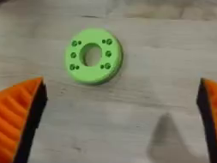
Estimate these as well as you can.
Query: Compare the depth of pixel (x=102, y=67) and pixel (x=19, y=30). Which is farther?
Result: pixel (x=19, y=30)
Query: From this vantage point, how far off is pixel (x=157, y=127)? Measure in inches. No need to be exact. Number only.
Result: 18
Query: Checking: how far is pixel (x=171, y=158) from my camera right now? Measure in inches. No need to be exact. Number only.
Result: 17
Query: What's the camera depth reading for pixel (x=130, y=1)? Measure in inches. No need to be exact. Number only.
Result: 20
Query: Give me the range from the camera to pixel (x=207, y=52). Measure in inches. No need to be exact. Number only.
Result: 18
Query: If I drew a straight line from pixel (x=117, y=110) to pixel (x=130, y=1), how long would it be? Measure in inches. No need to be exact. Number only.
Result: 7
